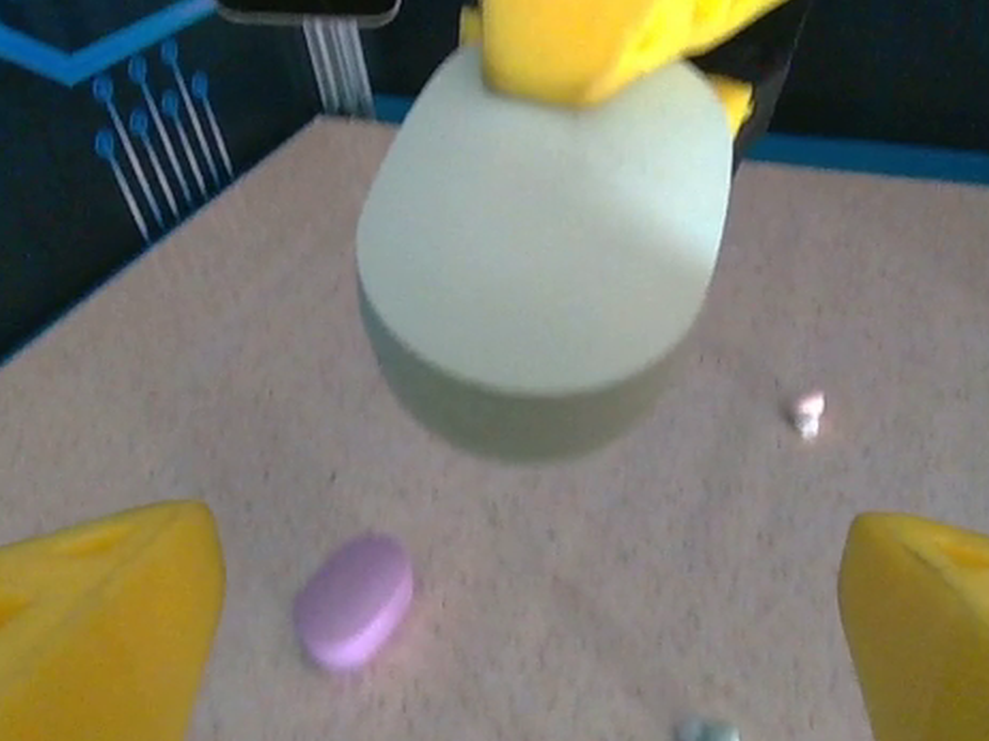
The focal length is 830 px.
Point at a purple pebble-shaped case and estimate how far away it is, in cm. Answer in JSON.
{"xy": [353, 601], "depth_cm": 36.4}
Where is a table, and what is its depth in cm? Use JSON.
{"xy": [945, 359], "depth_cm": 47.7}
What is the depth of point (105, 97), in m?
0.650
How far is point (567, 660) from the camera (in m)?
0.357
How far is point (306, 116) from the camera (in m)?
0.870
